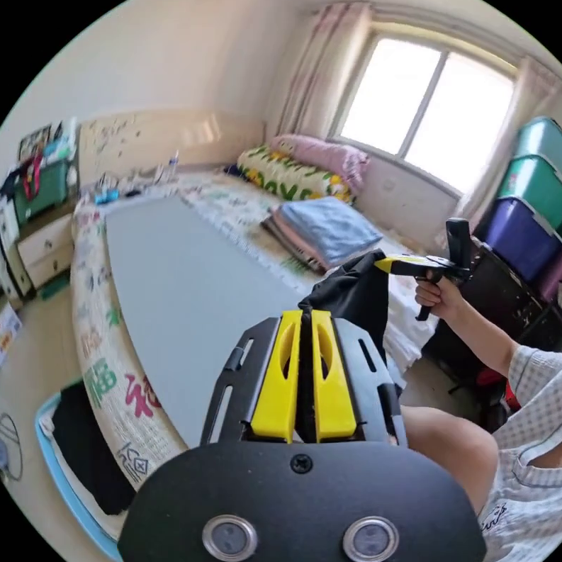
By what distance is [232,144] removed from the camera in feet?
7.272

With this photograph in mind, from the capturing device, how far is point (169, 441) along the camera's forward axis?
278 millimetres

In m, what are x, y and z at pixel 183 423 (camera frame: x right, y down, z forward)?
(-0.205, 0.271, 0.306)

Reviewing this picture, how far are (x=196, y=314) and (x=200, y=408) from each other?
0.265m

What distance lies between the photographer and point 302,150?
1626 mm

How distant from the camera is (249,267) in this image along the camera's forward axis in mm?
759

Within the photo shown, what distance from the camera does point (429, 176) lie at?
1.407 metres

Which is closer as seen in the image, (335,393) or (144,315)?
(335,393)

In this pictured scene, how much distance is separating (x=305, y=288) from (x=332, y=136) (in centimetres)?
226.6

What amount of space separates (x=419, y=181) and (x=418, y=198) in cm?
16.2

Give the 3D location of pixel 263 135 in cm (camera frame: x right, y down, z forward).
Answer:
(-30.1, -202.7, 240.4)

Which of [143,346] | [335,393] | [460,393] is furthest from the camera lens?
[460,393]

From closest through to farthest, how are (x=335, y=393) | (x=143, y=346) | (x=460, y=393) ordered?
(x=335, y=393) → (x=143, y=346) → (x=460, y=393)

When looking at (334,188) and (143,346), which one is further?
(334,188)

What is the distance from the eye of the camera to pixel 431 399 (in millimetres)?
1022

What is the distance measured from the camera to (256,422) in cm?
5.7

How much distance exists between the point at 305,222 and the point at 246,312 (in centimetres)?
52.6

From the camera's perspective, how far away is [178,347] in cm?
44.1

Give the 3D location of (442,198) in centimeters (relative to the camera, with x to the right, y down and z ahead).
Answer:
(143.5, -82.8, 136.4)

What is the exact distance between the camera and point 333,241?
0.839 metres

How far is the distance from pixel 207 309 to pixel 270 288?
225 mm

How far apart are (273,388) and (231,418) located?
2.0 cm

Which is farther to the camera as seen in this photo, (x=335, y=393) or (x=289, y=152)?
(x=289, y=152)
